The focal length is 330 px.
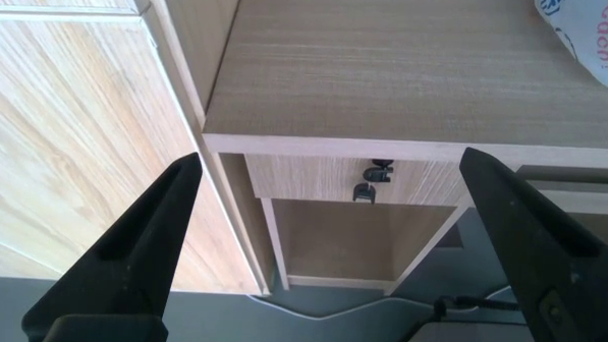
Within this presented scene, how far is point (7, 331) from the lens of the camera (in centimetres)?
75.1

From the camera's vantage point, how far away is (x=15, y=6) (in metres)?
0.198

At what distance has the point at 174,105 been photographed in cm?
26.1

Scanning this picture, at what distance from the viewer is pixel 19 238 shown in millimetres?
503

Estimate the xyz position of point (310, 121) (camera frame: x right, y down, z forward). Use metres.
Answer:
(0.005, -0.042, 0.293)

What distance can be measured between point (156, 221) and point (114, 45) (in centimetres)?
17.9

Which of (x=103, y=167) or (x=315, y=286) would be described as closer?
(x=103, y=167)

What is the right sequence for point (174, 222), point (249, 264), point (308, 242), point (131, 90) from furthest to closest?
point (308, 242)
point (249, 264)
point (131, 90)
point (174, 222)

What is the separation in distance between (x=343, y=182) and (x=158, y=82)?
20.3 centimetres

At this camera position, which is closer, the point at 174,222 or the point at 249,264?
the point at 174,222

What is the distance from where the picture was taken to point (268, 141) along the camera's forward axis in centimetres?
29.1

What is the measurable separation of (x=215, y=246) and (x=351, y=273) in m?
0.354

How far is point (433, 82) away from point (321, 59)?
0.357 ft

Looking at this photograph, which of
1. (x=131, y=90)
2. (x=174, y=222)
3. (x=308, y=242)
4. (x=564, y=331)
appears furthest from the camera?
(x=308, y=242)

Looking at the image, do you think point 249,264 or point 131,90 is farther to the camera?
point 249,264

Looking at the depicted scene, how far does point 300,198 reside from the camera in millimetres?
394

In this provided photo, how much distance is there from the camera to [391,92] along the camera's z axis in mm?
312

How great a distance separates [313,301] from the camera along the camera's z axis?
79.8cm

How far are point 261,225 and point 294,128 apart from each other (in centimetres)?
32.0

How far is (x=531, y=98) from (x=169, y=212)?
33.4cm

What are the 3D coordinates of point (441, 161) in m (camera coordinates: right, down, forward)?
(0.123, -0.008, 0.303)

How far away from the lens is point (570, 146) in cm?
28.4

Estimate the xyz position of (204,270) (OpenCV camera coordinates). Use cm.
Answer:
(-18.1, 18.0, 60.1)
